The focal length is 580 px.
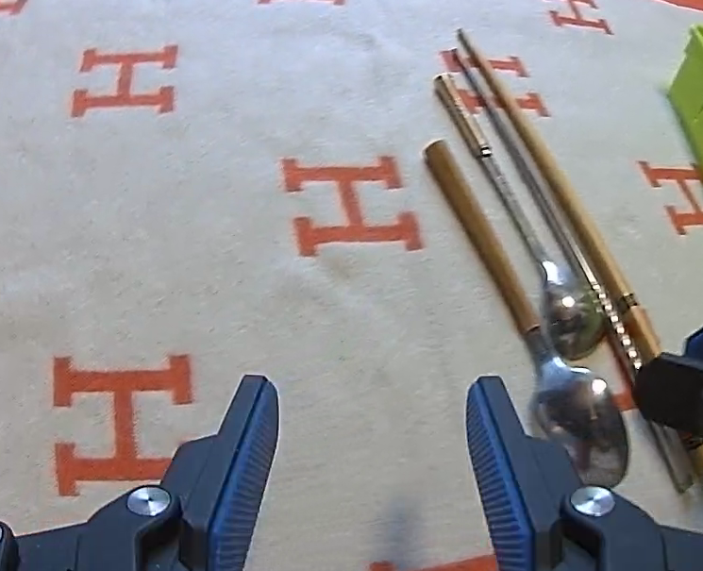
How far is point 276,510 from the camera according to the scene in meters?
0.161

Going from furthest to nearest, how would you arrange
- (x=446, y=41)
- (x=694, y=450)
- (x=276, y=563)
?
(x=446, y=41)
(x=694, y=450)
(x=276, y=563)

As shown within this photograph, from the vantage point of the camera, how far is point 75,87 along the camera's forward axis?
224 millimetres

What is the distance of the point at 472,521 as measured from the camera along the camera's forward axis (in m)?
0.167

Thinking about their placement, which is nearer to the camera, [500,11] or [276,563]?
[276,563]

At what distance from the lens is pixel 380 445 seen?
0.176 metres

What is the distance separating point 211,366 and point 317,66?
148 millimetres

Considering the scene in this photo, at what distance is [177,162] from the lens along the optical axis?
214 millimetres

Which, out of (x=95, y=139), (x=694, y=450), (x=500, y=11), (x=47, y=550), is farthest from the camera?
(x=500, y=11)

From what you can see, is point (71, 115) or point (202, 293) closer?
point (202, 293)

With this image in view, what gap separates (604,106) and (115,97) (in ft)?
0.798

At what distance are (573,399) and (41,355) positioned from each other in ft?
0.574

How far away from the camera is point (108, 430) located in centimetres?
16.3

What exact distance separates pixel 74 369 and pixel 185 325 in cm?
4.0

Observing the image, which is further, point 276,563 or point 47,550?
point 276,563

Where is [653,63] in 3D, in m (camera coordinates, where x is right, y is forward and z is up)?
(0.192, 0.312, 0.138)

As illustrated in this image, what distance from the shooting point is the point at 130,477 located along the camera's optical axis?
0.517 ft

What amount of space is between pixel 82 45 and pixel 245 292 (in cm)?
15.4

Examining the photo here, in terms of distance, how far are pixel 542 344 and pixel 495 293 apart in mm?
26

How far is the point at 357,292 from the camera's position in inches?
7.89

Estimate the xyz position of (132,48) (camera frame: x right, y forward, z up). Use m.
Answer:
(-0.103, 0.240, 0.108)

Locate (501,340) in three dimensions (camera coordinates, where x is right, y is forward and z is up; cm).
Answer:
(5.3, 20.0, -2.0)

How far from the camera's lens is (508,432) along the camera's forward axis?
4.01 inches
